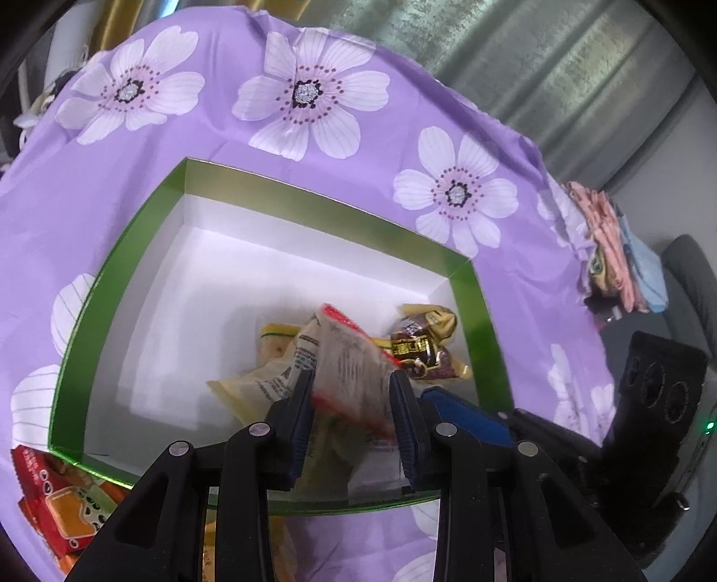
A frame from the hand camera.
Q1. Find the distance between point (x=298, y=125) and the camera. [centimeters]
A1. 33.2 centimeters

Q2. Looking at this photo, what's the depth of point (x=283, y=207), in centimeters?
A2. 19.7 centimeters

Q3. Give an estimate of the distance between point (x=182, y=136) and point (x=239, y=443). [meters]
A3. 0.371 meters

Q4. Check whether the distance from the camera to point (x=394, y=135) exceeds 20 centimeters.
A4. Yep

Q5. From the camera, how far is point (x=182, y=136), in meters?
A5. 0.254 meters

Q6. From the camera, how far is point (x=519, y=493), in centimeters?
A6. 4.9 centimeters

